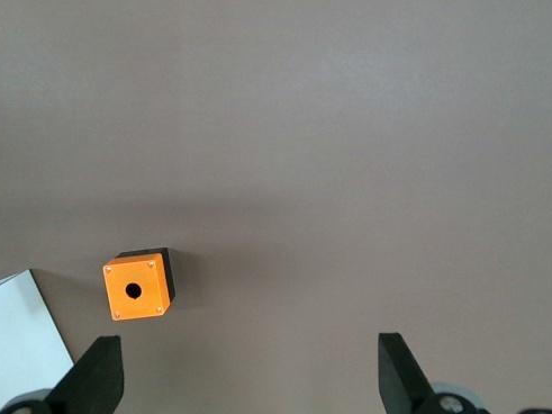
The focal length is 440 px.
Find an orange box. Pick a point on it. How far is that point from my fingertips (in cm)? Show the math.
Where the fingertips would meet: pixel (250, 340), depth ≈ 16.4 cm
Orange box: pixel (137, 276), depth ≈ 58.3 cm
Forward = object depth - fingertip depth = 58.3 - 16.4 = 41.9 cm
Right of the fingertips ≈ -17.9 cm
Down from the fingertips ≈ 6.7 cm
Distance = √(forward² + right² + down²) = √(41.9² + (-17.9)² + 6.7²) = 46.1 cm
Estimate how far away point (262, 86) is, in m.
0.603
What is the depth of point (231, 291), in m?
0.646
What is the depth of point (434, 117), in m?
0.602
